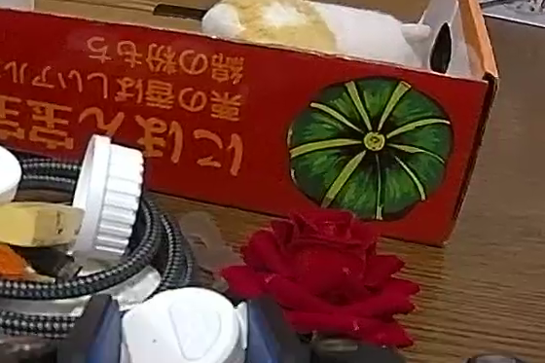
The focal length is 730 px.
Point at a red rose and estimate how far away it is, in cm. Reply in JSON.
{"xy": [318, 263], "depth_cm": 20.4}
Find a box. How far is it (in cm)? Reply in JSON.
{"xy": [275, 130], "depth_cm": 26.1}
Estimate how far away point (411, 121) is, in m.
0.244
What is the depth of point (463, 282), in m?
0.248
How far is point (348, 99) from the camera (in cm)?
24.7
